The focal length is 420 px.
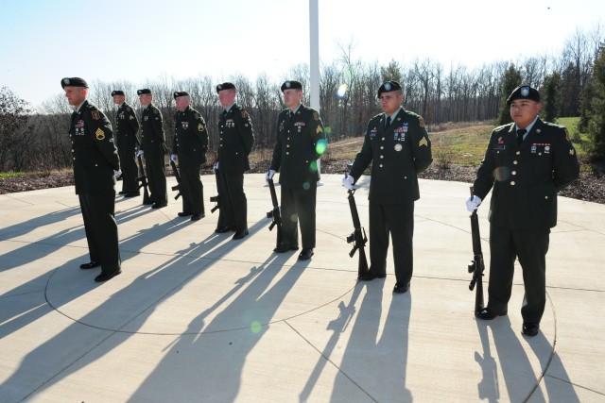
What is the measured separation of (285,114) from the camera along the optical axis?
5.21 m

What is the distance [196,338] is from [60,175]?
39.2 ft

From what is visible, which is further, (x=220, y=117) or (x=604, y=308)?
(x=220, y=117)

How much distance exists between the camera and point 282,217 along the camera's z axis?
5.34 metres

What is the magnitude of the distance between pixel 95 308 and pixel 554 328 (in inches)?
153

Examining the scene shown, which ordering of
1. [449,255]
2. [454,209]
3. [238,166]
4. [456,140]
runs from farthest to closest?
[456,140]
[454,209]
[238,166]
[449,255]

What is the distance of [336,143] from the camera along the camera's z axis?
137 feet

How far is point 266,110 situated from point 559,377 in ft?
181

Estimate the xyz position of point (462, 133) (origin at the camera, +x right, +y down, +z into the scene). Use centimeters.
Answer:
(1253, -532, 3284)

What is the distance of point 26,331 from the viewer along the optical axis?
11.3 feet

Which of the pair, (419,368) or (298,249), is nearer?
(419,368)

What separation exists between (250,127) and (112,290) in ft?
9.03

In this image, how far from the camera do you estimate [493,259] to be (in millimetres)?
3387

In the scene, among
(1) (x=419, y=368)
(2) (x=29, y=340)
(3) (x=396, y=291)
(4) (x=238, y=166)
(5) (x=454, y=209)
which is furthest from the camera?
(5) (x=454, y=209)

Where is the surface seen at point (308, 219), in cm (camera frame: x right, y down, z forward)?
(7, 22, 508)

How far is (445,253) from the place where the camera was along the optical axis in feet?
16.8

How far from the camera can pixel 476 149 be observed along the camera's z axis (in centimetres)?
1812

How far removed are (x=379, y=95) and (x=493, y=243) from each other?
162cm

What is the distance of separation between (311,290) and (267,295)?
17.0 inches

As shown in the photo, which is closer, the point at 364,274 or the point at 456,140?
the point at 364,274

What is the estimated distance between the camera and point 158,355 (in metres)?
3.02

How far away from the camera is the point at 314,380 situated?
2.69 metres

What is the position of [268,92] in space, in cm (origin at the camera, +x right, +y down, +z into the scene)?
(-451, -1474, 5644)
